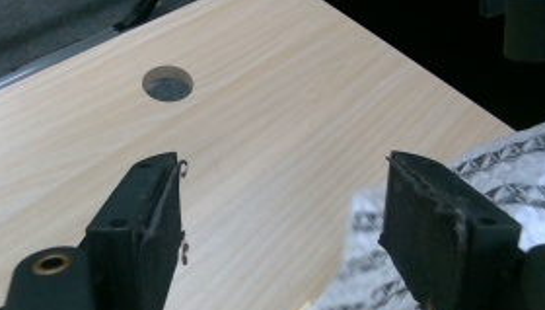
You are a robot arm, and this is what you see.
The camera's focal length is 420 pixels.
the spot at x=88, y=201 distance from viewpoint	32 cm
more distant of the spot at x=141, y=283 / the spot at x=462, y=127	the spot at x=462, y=127
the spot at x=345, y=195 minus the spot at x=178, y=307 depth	8 cm
